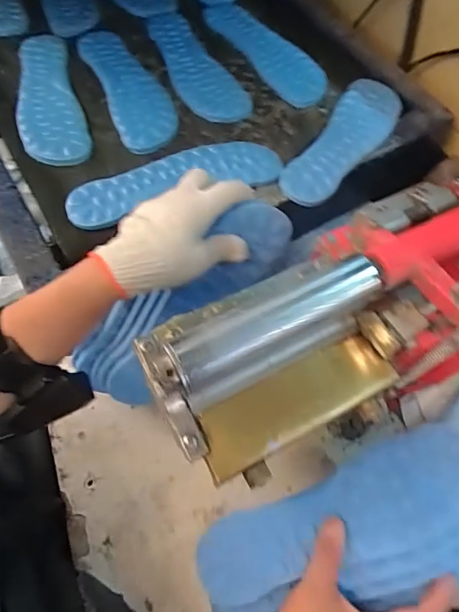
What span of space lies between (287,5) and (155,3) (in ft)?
0.696

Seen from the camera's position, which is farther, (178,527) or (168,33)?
(168,33)

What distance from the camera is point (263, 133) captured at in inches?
23.34

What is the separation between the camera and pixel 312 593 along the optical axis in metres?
0.334

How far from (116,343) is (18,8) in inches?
21.61

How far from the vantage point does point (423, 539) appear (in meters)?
0.345

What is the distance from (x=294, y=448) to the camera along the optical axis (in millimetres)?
495

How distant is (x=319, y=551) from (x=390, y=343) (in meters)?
0.170

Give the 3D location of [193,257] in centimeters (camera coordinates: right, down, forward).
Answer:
(-3.0, -4.0, 37.7)

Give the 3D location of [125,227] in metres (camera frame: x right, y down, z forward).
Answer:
(-0.089, -0.067, 0.385)

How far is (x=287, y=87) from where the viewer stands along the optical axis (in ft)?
2.089

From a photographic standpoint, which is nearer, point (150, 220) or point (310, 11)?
point (150, 220)

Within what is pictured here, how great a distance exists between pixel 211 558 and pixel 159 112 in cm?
50.7

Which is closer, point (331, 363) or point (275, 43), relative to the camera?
point (331, 363)

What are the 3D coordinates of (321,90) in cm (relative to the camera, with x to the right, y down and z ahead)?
(12.6, -29.6, 61.7)

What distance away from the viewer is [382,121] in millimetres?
592

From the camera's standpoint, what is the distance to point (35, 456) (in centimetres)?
49.4

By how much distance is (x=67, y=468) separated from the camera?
49.6 centimetres

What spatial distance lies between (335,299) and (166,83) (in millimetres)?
459

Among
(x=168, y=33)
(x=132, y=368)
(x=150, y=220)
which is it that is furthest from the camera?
(x=168, y=33)

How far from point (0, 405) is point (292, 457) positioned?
0.294 metres

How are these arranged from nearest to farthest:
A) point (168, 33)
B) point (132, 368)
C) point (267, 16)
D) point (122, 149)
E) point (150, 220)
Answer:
1. point (150, 220)
2. point (132, 368)
3. point (122, 149)
4. point (168, 33)
5. point (267, 16)

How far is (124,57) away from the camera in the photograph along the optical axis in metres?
0.634
